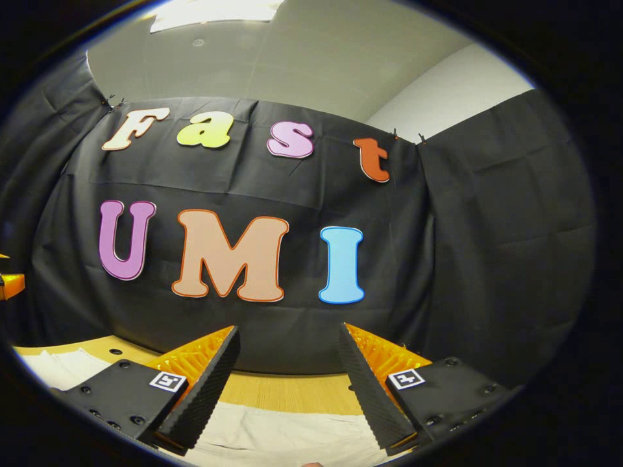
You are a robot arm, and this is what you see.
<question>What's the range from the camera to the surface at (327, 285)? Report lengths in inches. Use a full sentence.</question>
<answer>From the viewpoint of this photo, the surface at (327, 285) is 27.3 in away.</answer>
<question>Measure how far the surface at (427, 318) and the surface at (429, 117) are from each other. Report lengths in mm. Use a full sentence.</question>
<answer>From the surface at (427, 318) to the surface at (429, 117) it is 1729 mm.</answer>
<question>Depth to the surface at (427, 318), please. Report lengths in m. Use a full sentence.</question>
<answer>Along the camera's viewing axis, the surface at (427, 318) is 0.795 m out.</answer>
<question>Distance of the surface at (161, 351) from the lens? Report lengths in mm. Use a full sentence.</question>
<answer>The surface at (161, 351) lies at roughly 500 mm from the camera.</answer>
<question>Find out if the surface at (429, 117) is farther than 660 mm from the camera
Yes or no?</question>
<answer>yes</answer>
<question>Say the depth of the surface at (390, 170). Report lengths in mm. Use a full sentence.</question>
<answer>Seen from the camera, the surface at (390, 170) lies at a depth of 1041 mm.</answer>
